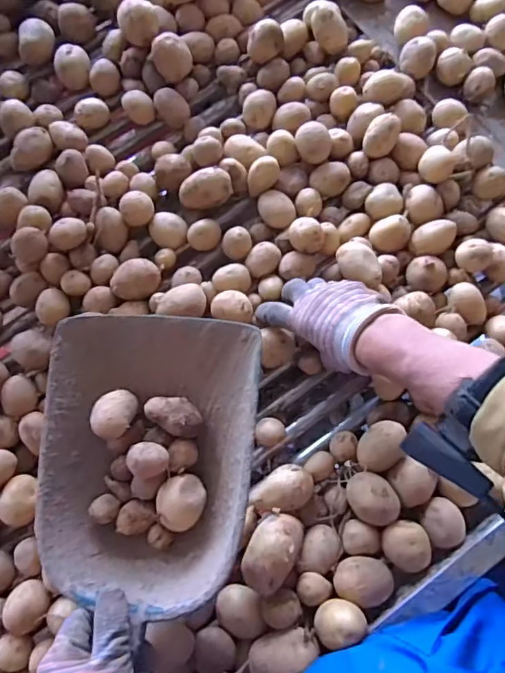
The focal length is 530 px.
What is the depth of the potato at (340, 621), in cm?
45.5
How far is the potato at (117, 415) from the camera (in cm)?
45.1
